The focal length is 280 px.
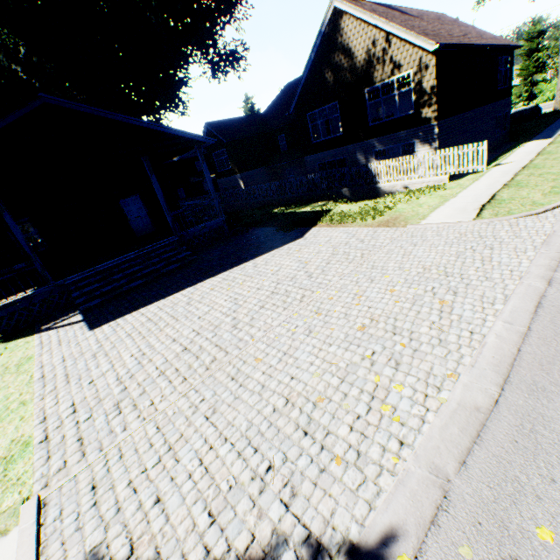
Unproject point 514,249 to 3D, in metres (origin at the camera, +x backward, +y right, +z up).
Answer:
(-5.88, 4.93, 0.63)

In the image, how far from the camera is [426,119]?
15.7 m

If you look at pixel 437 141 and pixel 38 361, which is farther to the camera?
pixel 437 141

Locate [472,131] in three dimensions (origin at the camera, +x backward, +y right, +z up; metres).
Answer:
(-18.97, 13.01, 10.05)

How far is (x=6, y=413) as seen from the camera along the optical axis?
546 centimetres

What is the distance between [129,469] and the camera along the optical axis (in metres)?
3.54

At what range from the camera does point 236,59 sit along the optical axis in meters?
30.9

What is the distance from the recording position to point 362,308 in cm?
538

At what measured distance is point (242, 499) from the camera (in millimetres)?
2846

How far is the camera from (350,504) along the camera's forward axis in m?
2.58

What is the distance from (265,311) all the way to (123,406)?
3.19 metres

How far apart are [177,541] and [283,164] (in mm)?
33137

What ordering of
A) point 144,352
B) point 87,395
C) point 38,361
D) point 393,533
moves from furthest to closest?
point 38,361
point 144,352
point 87,395
point 393,533

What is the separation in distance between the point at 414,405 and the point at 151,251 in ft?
38.7

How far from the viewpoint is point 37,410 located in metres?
5.24

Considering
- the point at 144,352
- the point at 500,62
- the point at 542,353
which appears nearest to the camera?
the point at 542,353

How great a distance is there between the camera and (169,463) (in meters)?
3.44

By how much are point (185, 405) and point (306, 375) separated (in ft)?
6.32

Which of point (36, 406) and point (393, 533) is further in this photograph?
point (36, 406)

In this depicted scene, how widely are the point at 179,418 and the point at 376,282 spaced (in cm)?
461

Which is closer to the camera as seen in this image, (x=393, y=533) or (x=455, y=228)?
(x=393, y=533)

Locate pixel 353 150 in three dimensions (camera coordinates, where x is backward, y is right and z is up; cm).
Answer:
(-1967, 519, 907)

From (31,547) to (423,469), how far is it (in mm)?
4096
